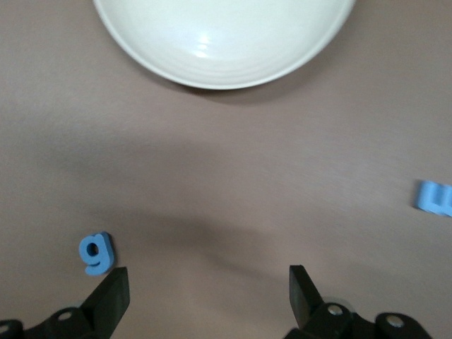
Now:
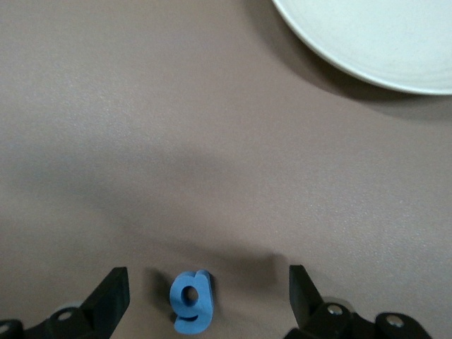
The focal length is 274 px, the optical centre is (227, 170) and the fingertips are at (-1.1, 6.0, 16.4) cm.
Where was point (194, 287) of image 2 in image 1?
[95, 243]
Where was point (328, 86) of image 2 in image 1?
[174, 86]
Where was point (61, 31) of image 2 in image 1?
out of view
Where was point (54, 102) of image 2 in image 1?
out of view
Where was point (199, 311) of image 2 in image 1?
[100, 259]
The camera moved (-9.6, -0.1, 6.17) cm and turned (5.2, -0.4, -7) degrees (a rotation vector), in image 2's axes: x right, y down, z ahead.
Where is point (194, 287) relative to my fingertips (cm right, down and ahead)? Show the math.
In image 1: (95, 243)
Lens distortion: small
With the camera's turn undone = (95, 243) rotated by (-5.2, 0.4, 7) degrees = (84, 253)
Shift in x = 84 - 194 = -110 px
Pixels from centre = 84 - 227 = -143 px
Depth = (focal length * move right - pixels from centre * move ahead) / shift = (274 * (-9.6) - (-143) * 6.17) / (-110) = (-2630.4 - (-882.31)) / (-110) = -1748.09 / (-110) = 15.9 cm
Right of the camera = (x - centre x) * depth / focal length = (194 - 227) * 15.9 / 274 = -1.9 cm
Down from the camera = (y - centre y) * depth / focal length = (287 - 170) * 15.9 / 274 = 6.8 cm
Offset = (right, down, depth) - fingertips = (-1.9, 6.8, 15.9) - (-1.1, 6.0, 16.4) = (-0.8, 0.8, -0.5) cm
Between the fingers? yes
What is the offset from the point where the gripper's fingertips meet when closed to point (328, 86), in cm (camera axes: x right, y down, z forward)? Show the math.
In image 1: (174, 86)
Lens distortion: small
With the camera's turn undone = (174, 86) rotated by (-5.2, 0.4, 7) degrees = (186, 107)
Shift in x = 186 - 328 = -142 px
Pixels from centre = 186 - 227 = -41 px
Depth = (focal length * move right - pixels from centre * move ahead) / shift = (274 * (-9.6) - (-41) * 6.17) / (-142) = (-2630.4 - (-252.97)) / (-142) = -2377.43 / (-142) = 16.7 cm
Right of the camera = (x - centre x) * depth / focal length = (328 - 227) * 16.7 / 274 = 6.2 cm
Down from the camera = (y - centre y) * depth / focal length = (86 - 170) * 16.7 / 274 = -5.1 cm
Offset = (right, down, depth) - fingertips = (6.2, -5.1, 16.7) - (-1.1, 6.0, 16.4) = (7.3, -11.1, 0.3) cm
Between the fingers? no
